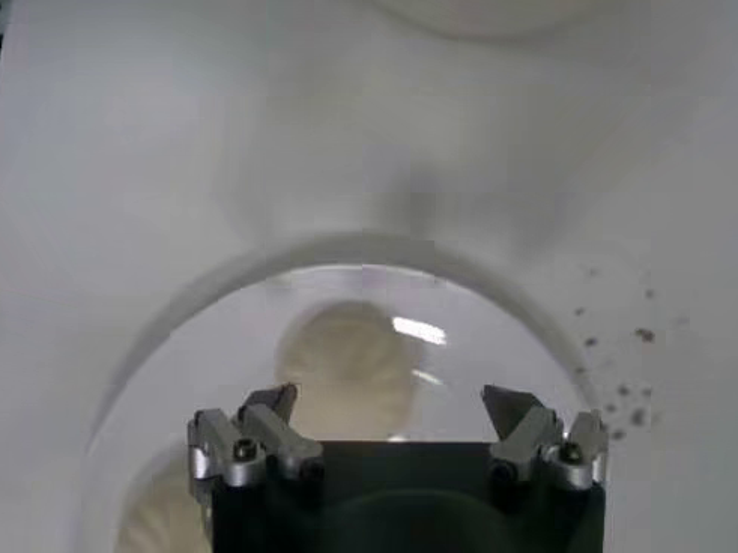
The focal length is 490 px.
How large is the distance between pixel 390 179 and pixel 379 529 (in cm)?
23.7

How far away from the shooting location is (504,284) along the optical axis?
0.325 meters

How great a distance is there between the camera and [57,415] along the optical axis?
28.9 cm

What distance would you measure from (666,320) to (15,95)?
448 millimetres

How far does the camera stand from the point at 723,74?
35.7 cm

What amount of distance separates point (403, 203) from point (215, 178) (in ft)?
0.398

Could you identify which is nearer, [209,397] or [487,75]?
[209,397]

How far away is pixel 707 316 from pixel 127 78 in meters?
0.418

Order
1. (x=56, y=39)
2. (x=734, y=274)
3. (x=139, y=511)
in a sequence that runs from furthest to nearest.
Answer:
(x=734, y=274), (x=56, y=39), (x=139, y=511)

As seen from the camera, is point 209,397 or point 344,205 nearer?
point 209,397

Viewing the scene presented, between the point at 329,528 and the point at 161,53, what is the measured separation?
1.011ft

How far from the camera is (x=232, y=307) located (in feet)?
0.932

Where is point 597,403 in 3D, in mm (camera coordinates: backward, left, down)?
(-324, -151, 84)

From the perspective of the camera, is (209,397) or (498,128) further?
(498,128)

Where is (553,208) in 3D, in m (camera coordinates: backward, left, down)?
(-0.334, -0.126, -0.046)

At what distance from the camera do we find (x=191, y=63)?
31.7cm

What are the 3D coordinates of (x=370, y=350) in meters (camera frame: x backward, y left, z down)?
(-0.301, -0.001, 0.045)

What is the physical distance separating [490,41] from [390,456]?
0.296 metres

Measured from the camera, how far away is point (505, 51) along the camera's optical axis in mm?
341

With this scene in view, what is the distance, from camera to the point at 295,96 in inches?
12.69

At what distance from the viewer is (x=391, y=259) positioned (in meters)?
0.319

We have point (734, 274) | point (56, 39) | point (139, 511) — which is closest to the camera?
point (139, 511)

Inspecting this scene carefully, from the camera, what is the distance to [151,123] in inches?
12.24
